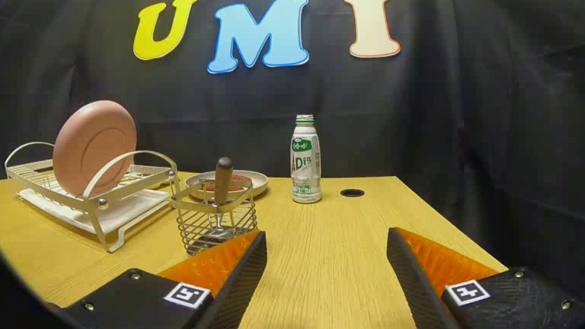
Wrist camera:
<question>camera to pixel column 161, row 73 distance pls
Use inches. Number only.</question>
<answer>31</answer>
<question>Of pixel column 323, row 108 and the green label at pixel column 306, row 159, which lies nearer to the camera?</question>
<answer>green label at pixel column 306, row 159</answer>
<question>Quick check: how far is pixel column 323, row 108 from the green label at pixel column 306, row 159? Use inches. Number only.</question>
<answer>12</answer>
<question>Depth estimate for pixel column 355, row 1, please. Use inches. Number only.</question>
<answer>25</answer>
